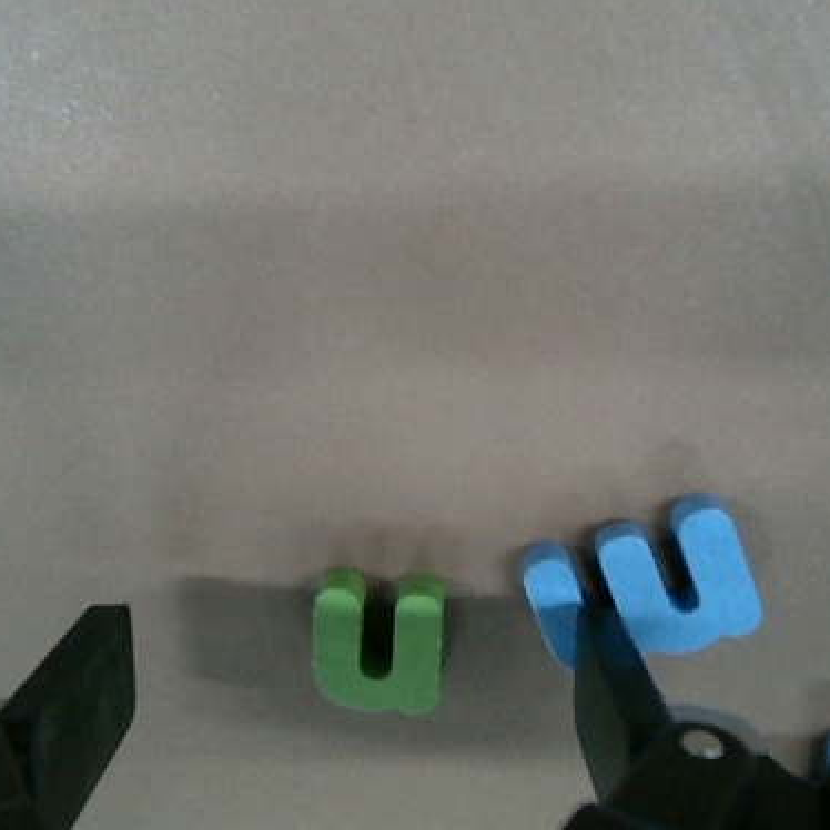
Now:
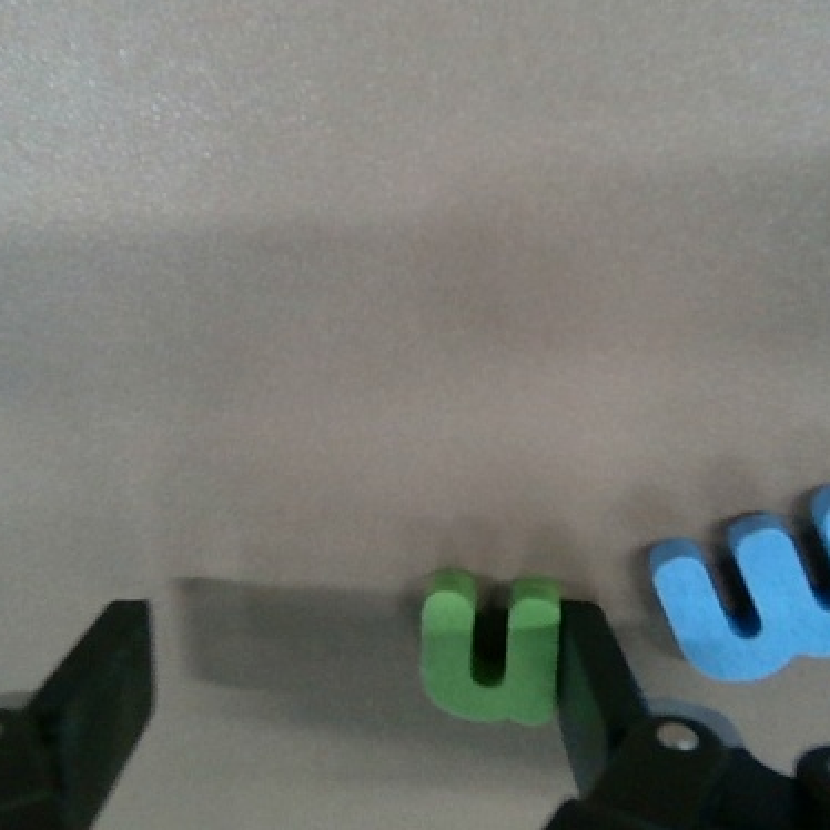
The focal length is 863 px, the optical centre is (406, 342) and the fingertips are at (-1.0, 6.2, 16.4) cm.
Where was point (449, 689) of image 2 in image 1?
[338, 680]
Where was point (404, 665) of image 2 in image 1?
[292, 657]
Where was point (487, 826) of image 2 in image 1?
[365, 809]
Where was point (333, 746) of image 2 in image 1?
[223, 732]
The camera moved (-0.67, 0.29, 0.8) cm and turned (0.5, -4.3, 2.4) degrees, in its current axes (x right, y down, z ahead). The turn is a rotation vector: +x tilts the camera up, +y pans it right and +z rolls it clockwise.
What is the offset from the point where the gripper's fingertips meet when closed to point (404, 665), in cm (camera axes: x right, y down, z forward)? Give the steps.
In image 1: (292, 657)
Lens distortion: small
Corrected for the turn = (292, 657) rotated by (-0.5, 4.3, -2.4) degrees = (370, 667)
Shift in x = 370 - 404 = -34 px
Pixels from centre = 370 - 406 = -36 px
Depth = (focal length * move right - pixels from centre * move ahead) / shift = (863 * (-0.67) - (-36) * 0.8) / (-34) = (-578.21 - (-28.8)) / (-34) = -549.41 / (-34) = 16.2 cm
Right of the camera = (x - centre x) * depth / focal length = (404 - 406) * 16.2 / 863 = 0.0 cm
Down from the camera = (y - centre y) * depth / focal length = (665 - 342) * 16.2 / 863 = 6.1 cm
From the fingertips = (right, down, depth) - fingertips = (0.0, 6.1, 16.2) - (-1.0, 6.2, 16.4) = (1.0, -0.1, -0.2) cm
Between the fingers? yes
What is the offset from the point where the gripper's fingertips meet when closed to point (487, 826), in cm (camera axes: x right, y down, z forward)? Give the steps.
In image 1: (365, 809)
Lens distortion: small
Corrected for the turn = (365, 809) rotated by (-0.5, 4.3, -2.4) degrees = (450, 819)
Shift in x = 450 - 487 = -37 px
Pixels from centre = 450 - 406 = 44 px
Depth = (focal length * move right - pixels from centre * move ahead) / shift = (863 * (-0.67) - 44 * 0.8) / (-37) = (-578.21 - 35.2) / (-37) = -613.41 / (-37) = 16.6 cm
Right of the camera = (x - centre x) * depth / focal length = (487 - 406) * 16.6 / 863 = 1.6 cm
Down from the camera = (y - centre y) * depth / focal length = (826 - 342) * 16.6 / 863 = 9.3 cm
From the fingertips = (right, down, depth) - fingertips = (1.6, 9.3, 16.6) - (-1.0, 6.2, 16.4) = (2.6, 3.1, 0.2) cm
Between the fingers? no
